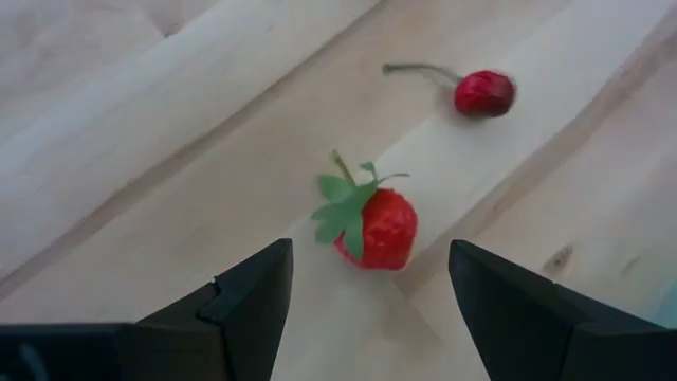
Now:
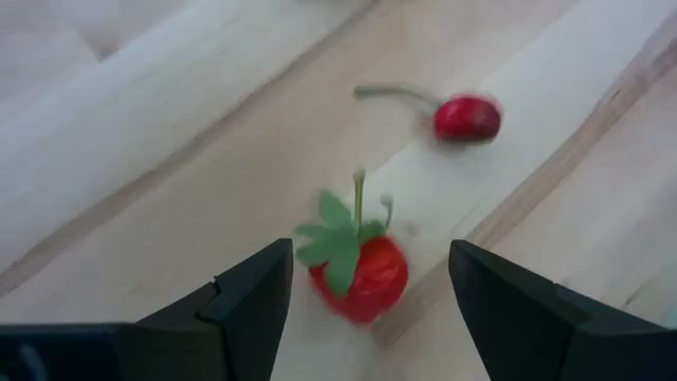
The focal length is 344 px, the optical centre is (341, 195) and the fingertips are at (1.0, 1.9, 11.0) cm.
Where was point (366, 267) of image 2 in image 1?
[374, 222]
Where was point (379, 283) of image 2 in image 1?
[389, 232]
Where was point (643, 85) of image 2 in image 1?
[652, 66]
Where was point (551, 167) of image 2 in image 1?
[561, 140]
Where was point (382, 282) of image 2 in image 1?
[392, 230]
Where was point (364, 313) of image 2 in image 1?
[382, 263]
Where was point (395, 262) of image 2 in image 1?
[400, 210]
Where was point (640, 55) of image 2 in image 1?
[651, 36]
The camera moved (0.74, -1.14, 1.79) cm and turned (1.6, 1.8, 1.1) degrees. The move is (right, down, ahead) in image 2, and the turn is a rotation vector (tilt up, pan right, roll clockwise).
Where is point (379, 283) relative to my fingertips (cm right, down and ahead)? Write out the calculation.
Same point in image 1: (389, 232)
Lens distortion: small
With the camera's turn undone = (389, 232) rotated by (-1.6, -1.8, -1.1) degrees = (379, 241)
Shift in y = 241 − 283 = -42 px
Pixels from centre = 241 − 195 = 46 px
Depth = (focal length × move down − pixels from centre × move ahead) ÷ shift = (344 × (-1.14) − 46 × 1.79) ÷ (-42) = (-392.16 − 82.34) ÷ (-42) = -474.5 ÷ (-42) = 11.3 cm
Right of the camera = (x − centre x) × depth ÷ focal length = (379 − 341) × 11.3 ÷ 344 = 1.2 cm
Down from the camera = (y − centre y) × depth ÷ focal length = (283 − 195) × 11.3 ÷ 344 = 2.9 cm
Offset = (right, down, depth) − fingertips = (1.2, 2.9, 11.3) − (1.0, 1.9, 11.0) = (0.2, 1.0, 0.3) cm
Between the fingers? maybe
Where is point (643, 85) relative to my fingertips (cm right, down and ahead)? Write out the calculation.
Same point in image 1: (652, 66)
Lens distortion: small
With the camera's turn undone = (652, 66) rotated by (-1.6, -1.8, -1.1) degrees = (628, 75)
Shift in x = 628 − 643 = -15 px
Pixels from centre = 628 − 341 = 287 px
Depth = (focal length × move right − pixels from centre × move ahead) ÷ shift = (344 × 0.74 − 287 × 1.79) ÷ (-15) = (254.56 − 513.73) ÷ (-15) = -259.17 ÷ (-15) = 17.3 cm
Right of the camera ≈ 15.4 cm
Down from the camera ≈ -5.6 cm
Offset = (right, down, depth) − fingertips = (15.4, -5.6, 17.3) − (1.0, 1.9, 11.0) = (14.4, -7.5, 6.3) cm
Between the fingers? no
